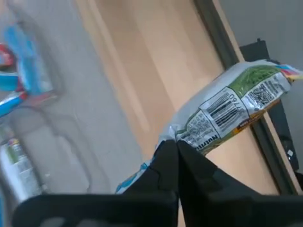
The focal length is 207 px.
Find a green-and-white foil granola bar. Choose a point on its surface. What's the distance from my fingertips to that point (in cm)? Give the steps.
Where the fingertips would meet: pixel (172, 149), depth ≈ 10.9 cm
Green-and-white foil granola bar: pixel (230, 105), depth ≈ 10.6 cm
Forward = object depth - fingertip depth = 10.6 - 10.9 = -0.3 cm
Right of the fingertips ≈ 2.9 cm
Down from the fingertips ≈ -2.3 cm
Distance = √(forward² + right² + down²) = √((-0.3)² + 2.9² + (-2.3)²) = 3.7 cm
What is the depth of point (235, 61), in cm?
31.1
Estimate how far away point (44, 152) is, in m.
0.327
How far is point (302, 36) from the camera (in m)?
1.132
